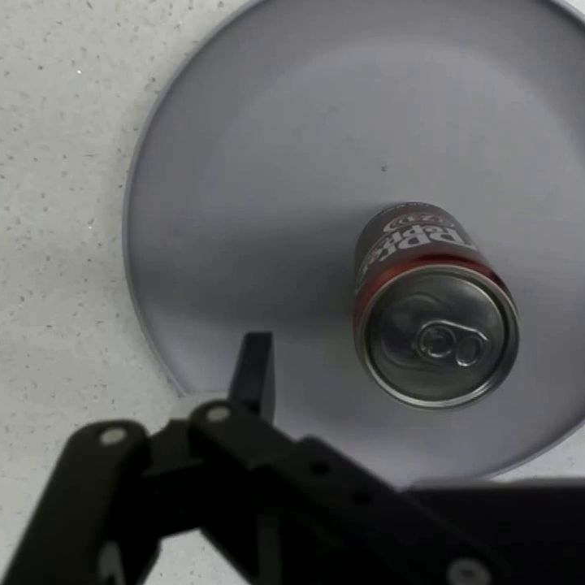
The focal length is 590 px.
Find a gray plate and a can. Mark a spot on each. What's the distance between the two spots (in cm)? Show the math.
Gray plate: at (350, 106), depth ≈ 27.9 cm
Can: at (433, 314), depth ≈ 19.6 cm
Offset across the image ≈ 9.6 cm
Depth offset = 27.9 − 19.6 = 8.3 cm
Straight-line distance = √(offset across the image² + depth offset²) = √(9.6² + 8.3²) = 12.7 cm
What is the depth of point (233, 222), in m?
0.300
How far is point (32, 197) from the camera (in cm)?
30.6
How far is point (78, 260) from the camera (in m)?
0.315
